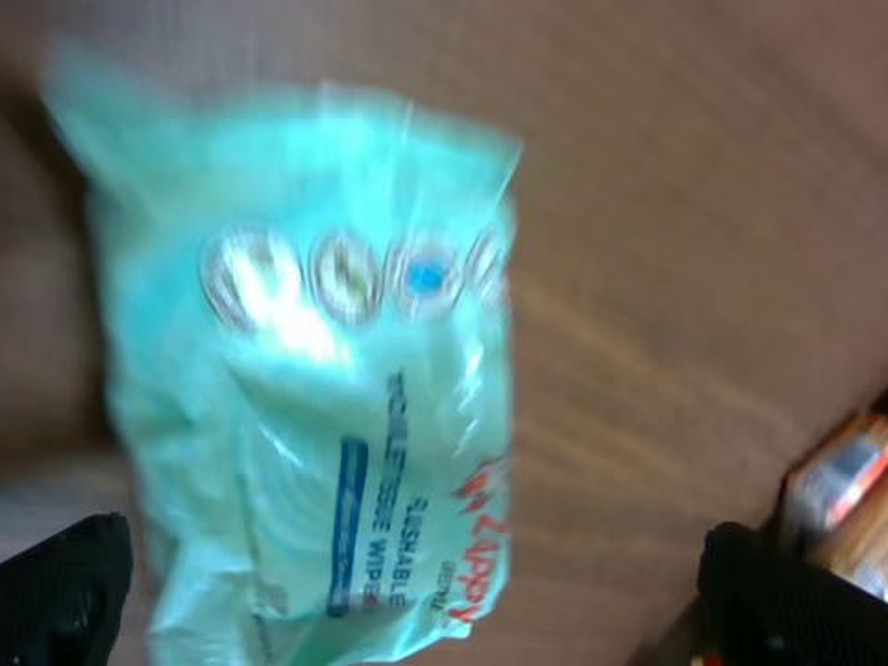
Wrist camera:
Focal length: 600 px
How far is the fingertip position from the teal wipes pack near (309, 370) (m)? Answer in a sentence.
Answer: I estimate 0.035 m.
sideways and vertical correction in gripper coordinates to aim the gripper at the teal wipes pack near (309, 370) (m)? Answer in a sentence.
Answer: Move 0.019 m to the left and 0.020 m up.
